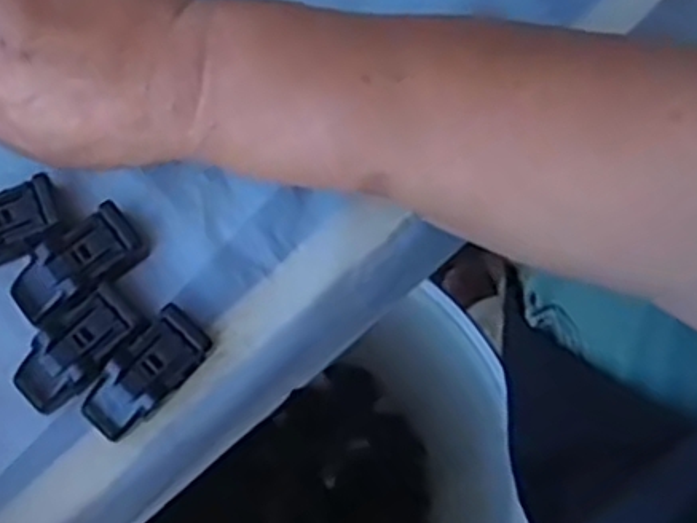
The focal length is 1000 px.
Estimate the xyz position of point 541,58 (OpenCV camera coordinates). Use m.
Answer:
(0.061, -0.065, 0.324)

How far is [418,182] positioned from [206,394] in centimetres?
10.5

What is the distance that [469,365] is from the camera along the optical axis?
596 mm

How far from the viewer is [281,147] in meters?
0.325

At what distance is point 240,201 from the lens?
0.367 metres

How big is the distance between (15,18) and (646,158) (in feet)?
0.658

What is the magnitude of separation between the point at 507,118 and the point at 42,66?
0.147m

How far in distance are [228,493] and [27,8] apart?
0.553m

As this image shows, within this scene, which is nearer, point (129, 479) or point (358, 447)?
point (129, 479)

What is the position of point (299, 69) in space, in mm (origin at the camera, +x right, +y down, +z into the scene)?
(-16, -61, 313)

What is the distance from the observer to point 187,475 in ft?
1.160

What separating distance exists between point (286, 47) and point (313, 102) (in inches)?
0.79

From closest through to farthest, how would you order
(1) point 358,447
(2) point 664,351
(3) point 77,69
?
(3) point 77,69 → (2) point 664,351 → (1) point 358,447

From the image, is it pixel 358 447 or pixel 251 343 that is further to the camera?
pixel 358 447

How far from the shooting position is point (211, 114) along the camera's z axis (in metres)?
0.320

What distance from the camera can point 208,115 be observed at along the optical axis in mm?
320

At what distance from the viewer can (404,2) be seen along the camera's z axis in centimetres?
38.6

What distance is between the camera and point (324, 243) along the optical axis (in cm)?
36.7

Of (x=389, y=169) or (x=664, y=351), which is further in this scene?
(x=664, y=351)

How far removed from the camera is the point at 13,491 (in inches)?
13.25

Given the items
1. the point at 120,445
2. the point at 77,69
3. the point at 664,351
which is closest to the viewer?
the point at 77,69

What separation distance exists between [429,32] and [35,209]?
151 millimetres

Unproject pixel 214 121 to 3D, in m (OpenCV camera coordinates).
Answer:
(-0.044, -0.045, 0.321)
